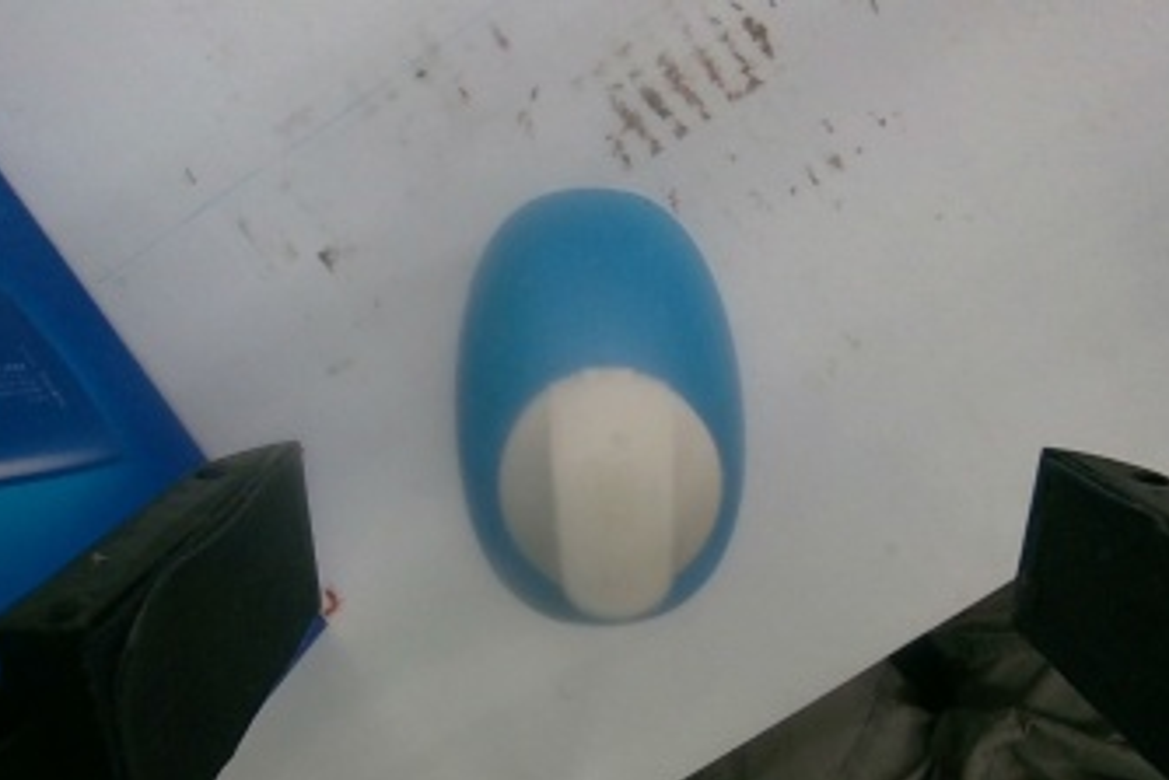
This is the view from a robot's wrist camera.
The white cap at [614, 473] is roughly 1.2 in across.
Depth comparison of the box at [15, 438] and the white cap at [614, 473]: the farther is the box.
The actual distance between the box at [15, 438] and the white cap at [614, 473] is close to 7.6 in.
